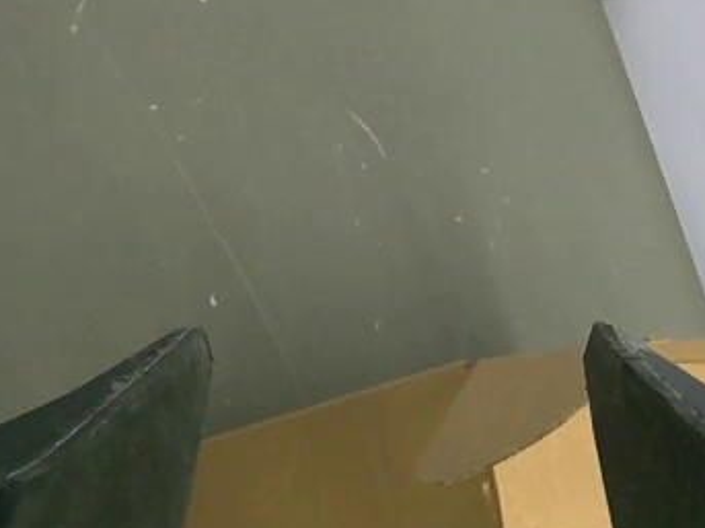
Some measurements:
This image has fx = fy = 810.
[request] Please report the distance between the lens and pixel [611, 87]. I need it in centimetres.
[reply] ~81.7 centimetres.
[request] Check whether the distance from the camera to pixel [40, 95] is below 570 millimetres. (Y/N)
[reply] Y.
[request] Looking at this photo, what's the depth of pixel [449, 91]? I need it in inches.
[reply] ~24.3 inches.
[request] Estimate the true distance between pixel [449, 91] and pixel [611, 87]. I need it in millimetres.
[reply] ~283 millimetres.
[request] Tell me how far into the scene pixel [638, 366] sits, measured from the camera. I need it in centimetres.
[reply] ~11.9 centimetres.
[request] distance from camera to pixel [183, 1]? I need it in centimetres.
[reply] ~46.4 centimetres.
